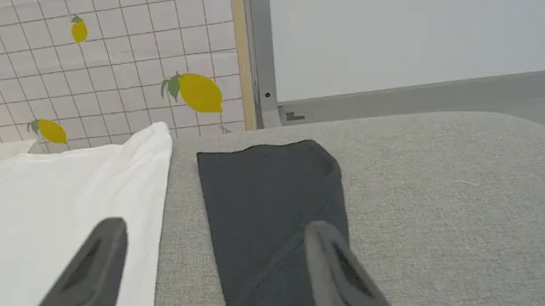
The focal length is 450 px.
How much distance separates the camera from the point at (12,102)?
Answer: The camera is 83.5 cm from the point at (12,102).
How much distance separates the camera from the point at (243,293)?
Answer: The camera is 23.5 cm from the point at (243,293).
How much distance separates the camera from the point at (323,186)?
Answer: The camera is 31.0 cm from the point at (323,186).
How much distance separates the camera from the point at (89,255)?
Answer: The camera is 8.9 cm from the point at (89,255).
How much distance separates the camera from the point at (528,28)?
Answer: The camera is 100.4 cm from the point at (528,28).
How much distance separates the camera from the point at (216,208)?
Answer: The camera is 30.6 cm from the point at (216,208).
